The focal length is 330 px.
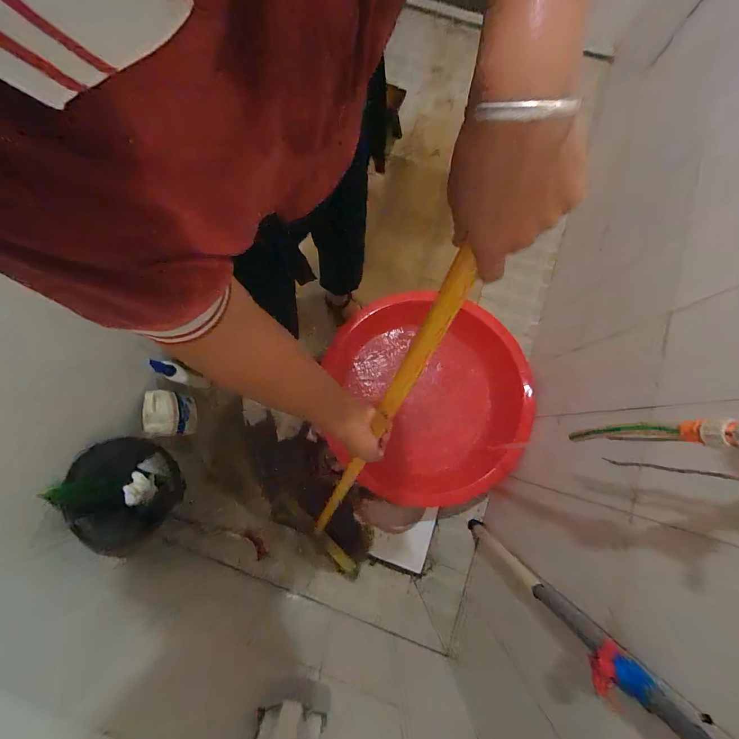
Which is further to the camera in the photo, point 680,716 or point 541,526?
point 541,526

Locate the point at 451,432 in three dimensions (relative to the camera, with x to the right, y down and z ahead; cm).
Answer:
(29.7, 22.7, 119.2)

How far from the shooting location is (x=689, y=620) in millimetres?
446

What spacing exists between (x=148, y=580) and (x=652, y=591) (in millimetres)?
1174

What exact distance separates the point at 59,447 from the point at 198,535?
45.8cm

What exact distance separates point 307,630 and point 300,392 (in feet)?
2.486

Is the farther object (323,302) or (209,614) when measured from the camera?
(323,302)

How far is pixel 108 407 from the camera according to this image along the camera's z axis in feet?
3.123

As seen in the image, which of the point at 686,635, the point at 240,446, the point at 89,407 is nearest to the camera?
the point at 686,635

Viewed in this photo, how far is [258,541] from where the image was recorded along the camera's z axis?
1.096 metres

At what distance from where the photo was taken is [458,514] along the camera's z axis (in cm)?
118.2

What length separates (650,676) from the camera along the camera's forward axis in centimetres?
45.2

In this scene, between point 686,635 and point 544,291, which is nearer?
point 686,635

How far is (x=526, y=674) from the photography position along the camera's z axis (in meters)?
0.699

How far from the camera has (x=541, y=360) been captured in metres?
1.290

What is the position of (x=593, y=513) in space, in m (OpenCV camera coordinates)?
(0.488, 0.315, 0.718)

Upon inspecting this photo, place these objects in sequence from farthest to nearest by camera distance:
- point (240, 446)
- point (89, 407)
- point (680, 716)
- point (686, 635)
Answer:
1. point (240, 446)
2. point (89, 407)
3. point (686, 635)
4. point (680, 716)

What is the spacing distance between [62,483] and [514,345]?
4.489 feet

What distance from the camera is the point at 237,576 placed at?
1.068 meters

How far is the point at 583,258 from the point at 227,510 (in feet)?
4.918

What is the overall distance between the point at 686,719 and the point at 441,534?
79.2cm

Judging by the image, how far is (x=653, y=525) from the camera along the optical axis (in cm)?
55.3

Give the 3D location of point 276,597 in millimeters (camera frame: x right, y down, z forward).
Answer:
(-301, 737, 1062)
